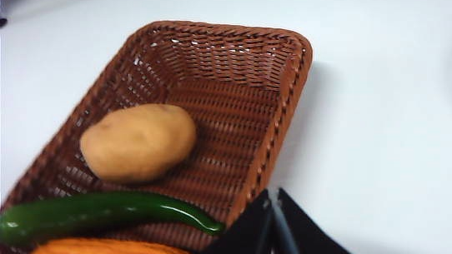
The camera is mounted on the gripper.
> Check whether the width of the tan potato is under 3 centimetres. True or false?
false
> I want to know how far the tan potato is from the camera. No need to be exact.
30 centimetres
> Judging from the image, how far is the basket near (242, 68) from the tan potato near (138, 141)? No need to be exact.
14 centimetres
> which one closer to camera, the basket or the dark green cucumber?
the dark green cucumber
